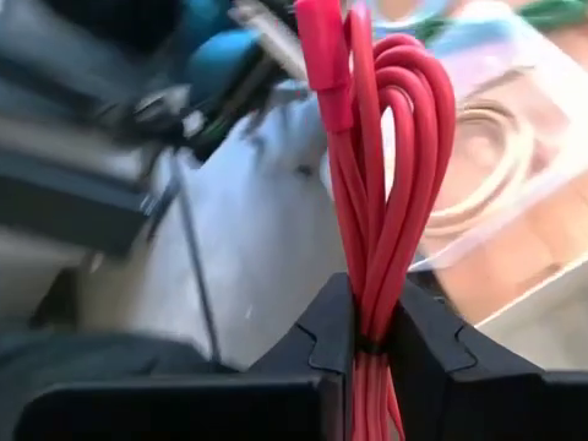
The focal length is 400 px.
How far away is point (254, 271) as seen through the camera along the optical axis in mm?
1893

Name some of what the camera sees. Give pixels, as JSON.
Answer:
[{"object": "coiled red USB cable", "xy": [382, 146]}]

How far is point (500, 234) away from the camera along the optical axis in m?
0.328

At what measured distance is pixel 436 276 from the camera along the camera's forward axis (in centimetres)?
36.2

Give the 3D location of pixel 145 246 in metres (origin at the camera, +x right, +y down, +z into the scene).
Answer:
(-0.984, 0.177, 2.763)

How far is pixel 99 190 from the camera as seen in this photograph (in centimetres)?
257.6

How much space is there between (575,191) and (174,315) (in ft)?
7.580

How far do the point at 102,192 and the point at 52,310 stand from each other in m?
1.826

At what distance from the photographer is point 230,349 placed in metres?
1.924

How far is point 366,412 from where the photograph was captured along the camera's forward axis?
0.092m

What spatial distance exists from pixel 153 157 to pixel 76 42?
64.04 inches

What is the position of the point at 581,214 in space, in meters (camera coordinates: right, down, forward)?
(0.223, -0.004, 0.285)

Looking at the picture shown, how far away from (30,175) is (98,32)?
1.445 meters

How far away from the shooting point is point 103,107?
1.879 feet

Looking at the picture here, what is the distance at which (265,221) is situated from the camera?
1.902 metres

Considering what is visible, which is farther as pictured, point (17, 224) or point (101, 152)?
point (101, 152)

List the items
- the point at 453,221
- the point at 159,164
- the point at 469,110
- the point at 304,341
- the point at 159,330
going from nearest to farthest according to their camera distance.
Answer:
the point at 304,341 < the point at 453,221 < the point at 469,110 < the point at 159,330 < the point at 159,164

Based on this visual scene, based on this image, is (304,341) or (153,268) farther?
(153,268)
